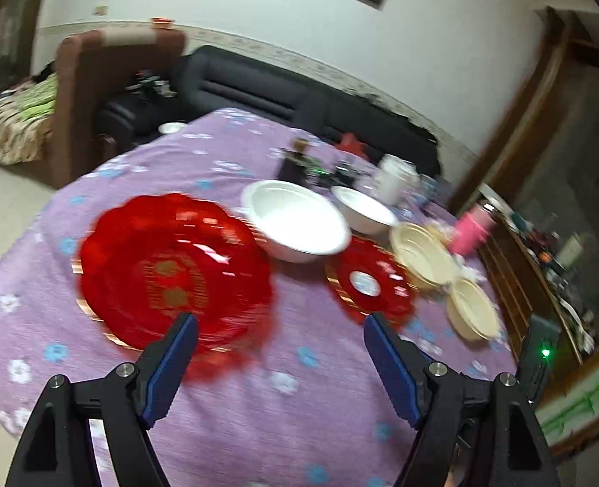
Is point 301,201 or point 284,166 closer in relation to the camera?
point 301,201

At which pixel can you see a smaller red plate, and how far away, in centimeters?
[371,283], 40.3 centimeters

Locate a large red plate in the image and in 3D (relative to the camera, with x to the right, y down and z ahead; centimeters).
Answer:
(175,272), at (-13.6, 3.2, 26.8)

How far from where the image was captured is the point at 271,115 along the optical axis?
1419 millimetres

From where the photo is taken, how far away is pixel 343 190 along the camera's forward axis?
0.508 meters

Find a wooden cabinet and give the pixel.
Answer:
(518, 264)

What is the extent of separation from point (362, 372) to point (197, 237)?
25.6cm

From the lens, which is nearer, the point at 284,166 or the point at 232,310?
the point at 232,310

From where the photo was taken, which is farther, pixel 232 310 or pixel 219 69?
pixel 219 69

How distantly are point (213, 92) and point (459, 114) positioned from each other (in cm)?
170.2

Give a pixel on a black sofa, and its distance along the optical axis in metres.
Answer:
(249,92), 1.373 metres

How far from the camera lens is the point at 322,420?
219mm

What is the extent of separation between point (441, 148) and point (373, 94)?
65.7cm

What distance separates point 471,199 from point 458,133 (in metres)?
0.511

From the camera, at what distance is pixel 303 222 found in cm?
41.0

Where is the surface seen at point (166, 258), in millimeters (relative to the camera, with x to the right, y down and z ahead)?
(-151, 17, 275)

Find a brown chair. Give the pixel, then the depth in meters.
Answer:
(110,83), 0.900 meters

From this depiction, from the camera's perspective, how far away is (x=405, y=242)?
0.505 metres

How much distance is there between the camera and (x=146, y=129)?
1057 mm

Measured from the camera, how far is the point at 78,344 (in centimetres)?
16.1

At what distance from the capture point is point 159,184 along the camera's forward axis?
1.145 feet

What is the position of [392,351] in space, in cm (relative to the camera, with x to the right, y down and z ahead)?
(3.6, 4.1, 9.0)
